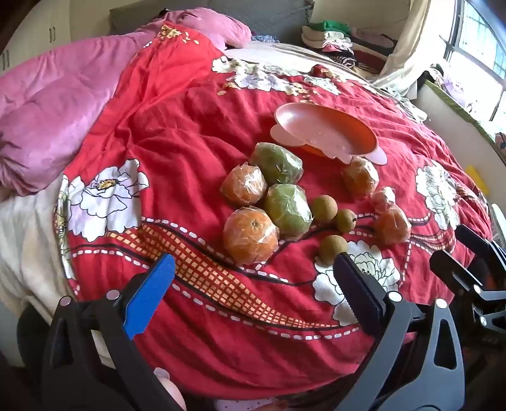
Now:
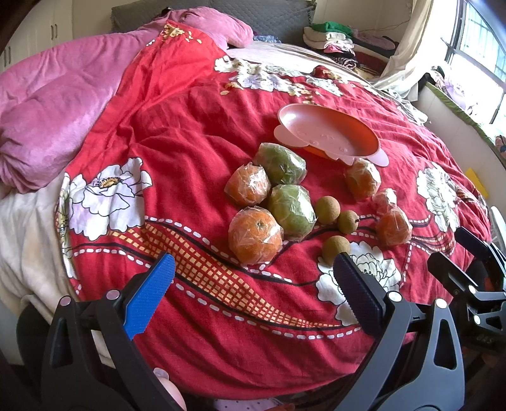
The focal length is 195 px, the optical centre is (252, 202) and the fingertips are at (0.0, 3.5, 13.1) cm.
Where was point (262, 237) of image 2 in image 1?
[257, 237]
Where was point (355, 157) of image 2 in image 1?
[353, 156]
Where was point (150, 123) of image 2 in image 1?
[147, 124]
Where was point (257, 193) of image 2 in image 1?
[253, 193]
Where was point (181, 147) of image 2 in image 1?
[177, 148]
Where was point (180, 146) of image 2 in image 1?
[176, 147]
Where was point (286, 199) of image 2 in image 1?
[281, 198]
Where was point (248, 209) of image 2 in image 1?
[243, 208]
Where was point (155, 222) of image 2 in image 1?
[151, 223]
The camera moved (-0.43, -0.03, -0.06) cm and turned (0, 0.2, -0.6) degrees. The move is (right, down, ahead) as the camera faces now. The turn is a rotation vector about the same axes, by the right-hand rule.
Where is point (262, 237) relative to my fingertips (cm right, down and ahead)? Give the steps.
Same point in image 1: (257, 237)
Lens distortion: small
Corrected for the turn = (257, 237) rotated by (0, -0.2, 0.6) degrees = (256, 237)
Shift in x = 256 - 262 = -6 px, too small to triangulate
Estimated depth ≈ 13.0 cm
Right of the camera = (x - centre x) * depth / focal length = (262 - 252) * 13.0 / 195 = 0.7 cm
Down from the camera = (y - centre y) * depth / focal length = (237 - 202) * 13.0 / 195 = 2.3 cm
Offset = (right, down, depth) - fingertips = (0.7, 2.3, 13.0) - (0.0, 3.5, 13.1) = (0.7, -1.2, -0.1) cm
Between the fingers? maybe
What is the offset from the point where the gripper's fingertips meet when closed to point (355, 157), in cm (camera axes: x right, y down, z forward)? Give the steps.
Same point in image 1: (353, 156)
Lens distortion: too large to triangulate
Estimated depth ≈ 20.4 cm
Right of the camera ≈ 12.2 cm
Down from the camera ≈ -5.3 cm
Offset = (right, down, depth) - fingertips = (12.2, -5.3, 20.4) - (0.0, 3.5, 13.1) = (12.2, -8.8, 7.3) cm
Between the fingers? no
